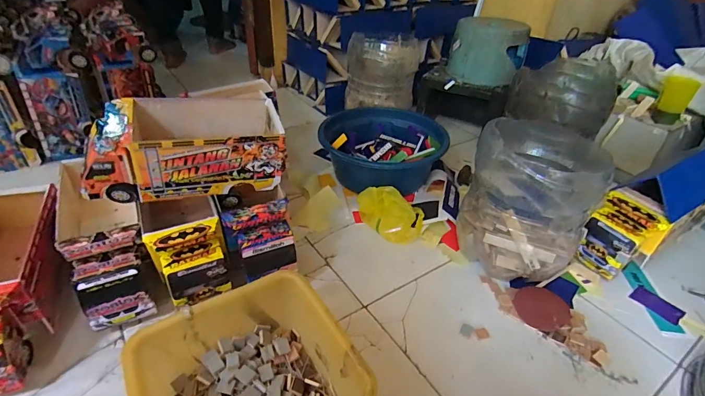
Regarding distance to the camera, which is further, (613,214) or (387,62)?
(387,62)

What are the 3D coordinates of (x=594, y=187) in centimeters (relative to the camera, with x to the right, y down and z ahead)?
(41.6, -1.8, 64.3)

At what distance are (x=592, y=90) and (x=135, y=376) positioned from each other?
3.430 ft

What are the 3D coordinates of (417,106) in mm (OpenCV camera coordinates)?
(223, -315, 1290)

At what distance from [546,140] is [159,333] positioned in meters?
0.945

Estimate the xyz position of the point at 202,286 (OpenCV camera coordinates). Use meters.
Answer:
(-0.265, 0.157, 0.662)

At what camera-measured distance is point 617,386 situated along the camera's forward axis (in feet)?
2.026

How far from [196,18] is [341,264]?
1.734 metres

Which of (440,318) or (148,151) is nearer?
(148,151)

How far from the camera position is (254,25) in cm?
152.2

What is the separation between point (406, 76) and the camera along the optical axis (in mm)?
1256

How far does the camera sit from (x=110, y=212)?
30.80 inches

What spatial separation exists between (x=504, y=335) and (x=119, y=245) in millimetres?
694

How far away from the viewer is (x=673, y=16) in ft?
4.221

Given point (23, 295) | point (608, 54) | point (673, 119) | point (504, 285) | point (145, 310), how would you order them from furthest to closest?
point (608, 54) > point (673, 119) > point (504, 285) > point (145, 310) > point (23, 295)

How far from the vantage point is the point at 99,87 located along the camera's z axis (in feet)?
3.493

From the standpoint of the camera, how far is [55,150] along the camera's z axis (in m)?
1.078

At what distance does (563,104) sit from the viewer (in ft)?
3.043

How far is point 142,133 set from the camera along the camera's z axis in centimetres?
69.4

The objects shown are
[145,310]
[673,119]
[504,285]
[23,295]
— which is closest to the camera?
[23,295]

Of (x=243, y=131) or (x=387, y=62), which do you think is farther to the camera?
(x=387, y=62)

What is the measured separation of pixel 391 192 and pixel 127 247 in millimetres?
544

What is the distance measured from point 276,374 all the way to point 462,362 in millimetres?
314
